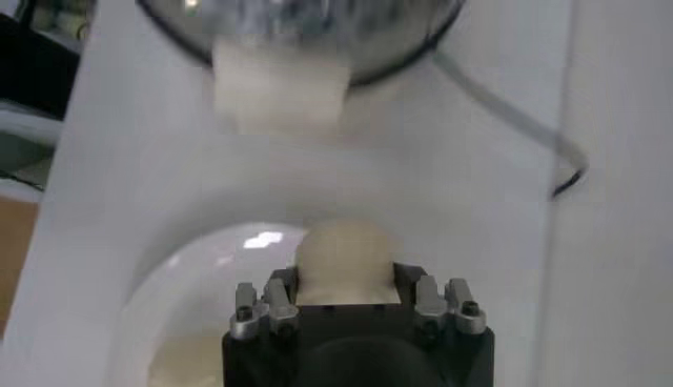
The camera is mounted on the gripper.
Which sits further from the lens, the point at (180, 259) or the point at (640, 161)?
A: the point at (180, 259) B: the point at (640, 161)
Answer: B
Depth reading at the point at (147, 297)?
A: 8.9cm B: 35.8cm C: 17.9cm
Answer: B
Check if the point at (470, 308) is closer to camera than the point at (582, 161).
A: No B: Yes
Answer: B
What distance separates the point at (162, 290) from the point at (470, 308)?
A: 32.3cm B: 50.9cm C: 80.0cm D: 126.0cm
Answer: A
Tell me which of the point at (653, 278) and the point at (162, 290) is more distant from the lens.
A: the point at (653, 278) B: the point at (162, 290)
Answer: A
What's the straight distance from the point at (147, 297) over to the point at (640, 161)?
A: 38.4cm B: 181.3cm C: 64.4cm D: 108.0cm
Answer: C
